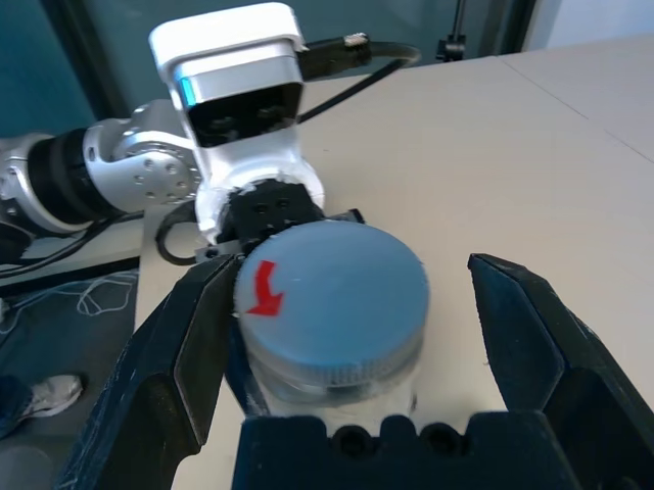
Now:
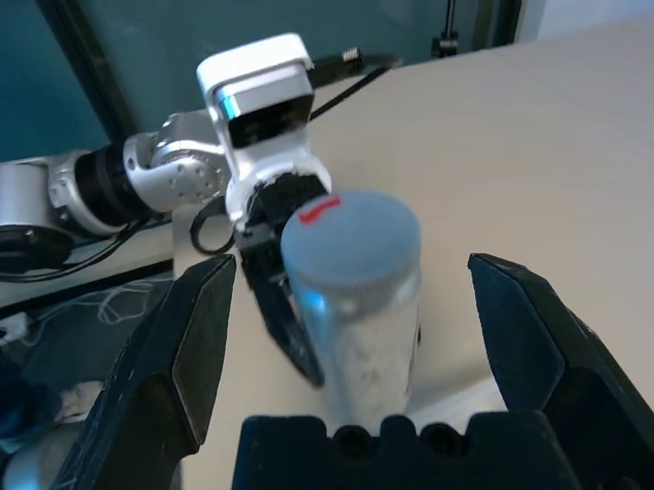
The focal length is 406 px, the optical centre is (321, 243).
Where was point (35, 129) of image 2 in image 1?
[20, 108]
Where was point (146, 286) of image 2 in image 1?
[130, 278]
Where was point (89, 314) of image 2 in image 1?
[68, 304]
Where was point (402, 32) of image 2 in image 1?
[409, 31]
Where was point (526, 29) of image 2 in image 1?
[536, 37]
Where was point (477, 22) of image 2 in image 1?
[486, 27]
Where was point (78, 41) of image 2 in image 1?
[69, 18]
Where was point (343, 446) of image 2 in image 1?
on the gripper
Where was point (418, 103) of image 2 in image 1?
[422, 108]
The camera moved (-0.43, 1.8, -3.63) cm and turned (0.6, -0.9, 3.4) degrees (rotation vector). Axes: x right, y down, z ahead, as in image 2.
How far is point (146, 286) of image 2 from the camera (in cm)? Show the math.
In image 1: (130, 278)
Lens distortion: small
With the camera's turn undone = (130, 278) rotated by (-0.6, 0.9, -3.4) degrees = (140, 293)
Parallax in y = 293 - 286 = 7 px, too small to triangulate
Estimated depth: about 127.4 cm
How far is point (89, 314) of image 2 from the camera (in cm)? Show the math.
In image 1: (68, 304)
Lens distortion: small
With the camera's turn undone = (68, 304) rotated by (-0.6, 0.9, -3.4) degrees = (80, 322)
Parallax in x = 80 - 89 = -9 px, too small to triangulate
Estimated depth: about 120.9 cm
